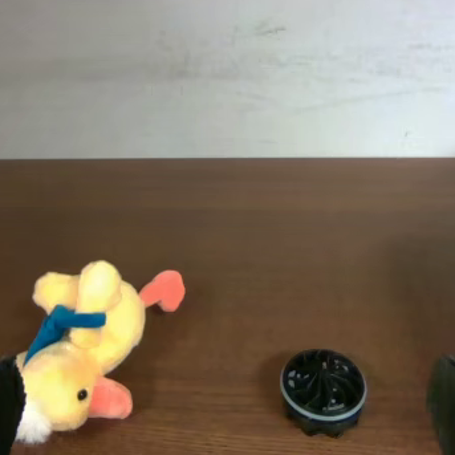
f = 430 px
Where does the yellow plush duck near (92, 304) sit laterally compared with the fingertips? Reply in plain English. Close to 8.8 centimeters to the left.
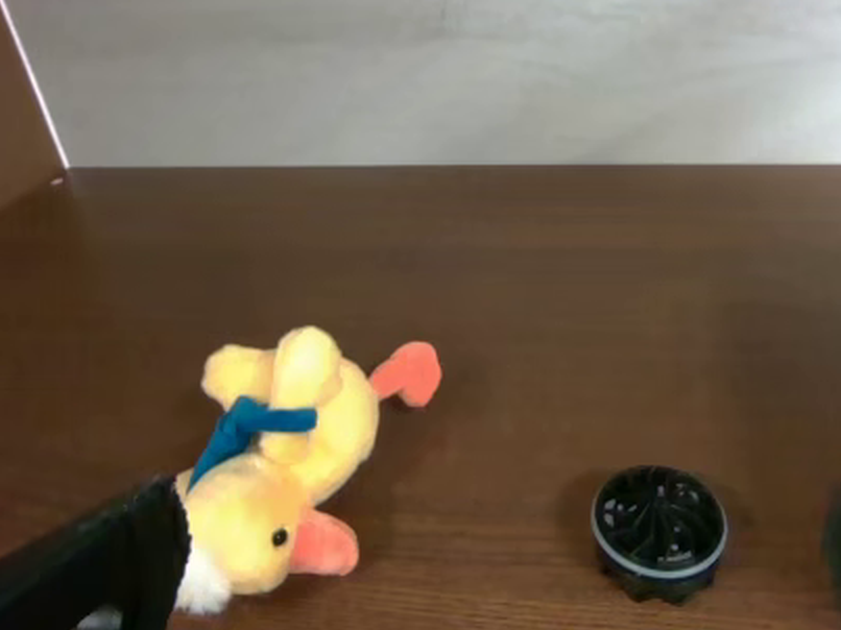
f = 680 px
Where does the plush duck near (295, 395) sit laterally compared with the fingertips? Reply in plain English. Close to 8.6 centimeters to the left.
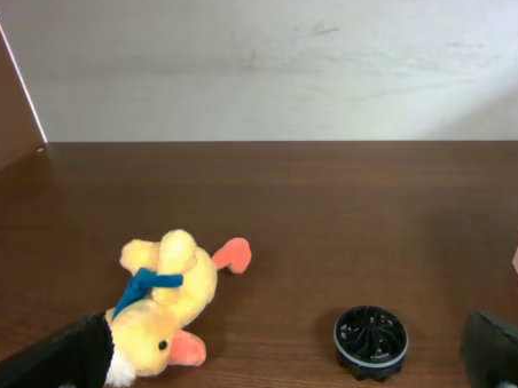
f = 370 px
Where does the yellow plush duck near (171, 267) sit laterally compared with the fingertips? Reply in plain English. Close to 8.8 centimeters to the left.
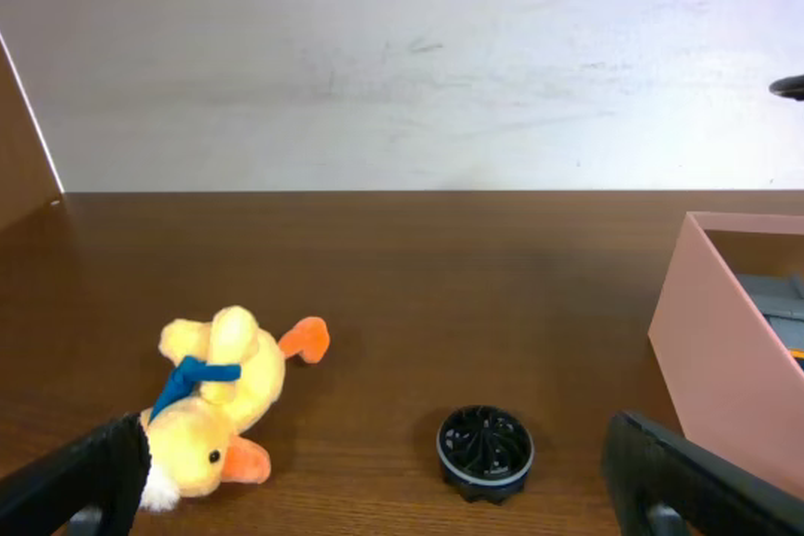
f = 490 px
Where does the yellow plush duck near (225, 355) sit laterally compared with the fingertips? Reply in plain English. Close to 8.8 centimeters to the left.
